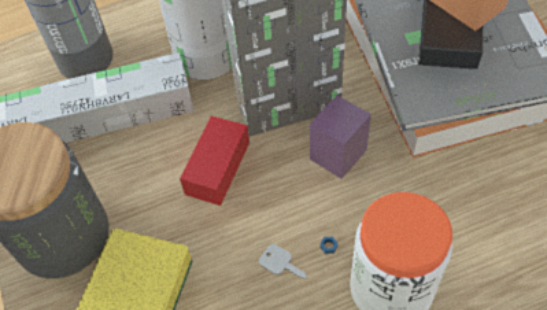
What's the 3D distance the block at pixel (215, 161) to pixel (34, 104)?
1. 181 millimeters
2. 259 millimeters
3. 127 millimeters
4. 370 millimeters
1
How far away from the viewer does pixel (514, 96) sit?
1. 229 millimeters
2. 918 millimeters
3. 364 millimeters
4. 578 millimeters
4
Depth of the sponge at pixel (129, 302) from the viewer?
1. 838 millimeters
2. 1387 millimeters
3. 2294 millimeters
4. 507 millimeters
4
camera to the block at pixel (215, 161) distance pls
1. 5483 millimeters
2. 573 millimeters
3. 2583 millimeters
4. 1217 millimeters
2
